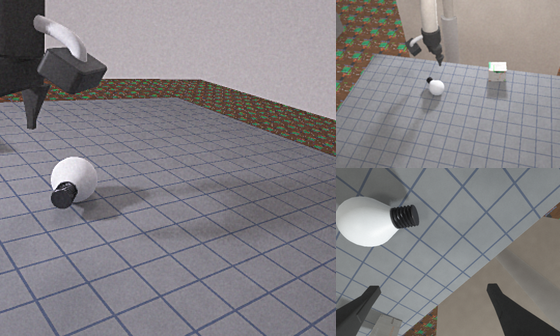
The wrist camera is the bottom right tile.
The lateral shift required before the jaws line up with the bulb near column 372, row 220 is 6.6 centimetres left.
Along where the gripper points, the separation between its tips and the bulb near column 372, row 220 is 5.0 centimetres.
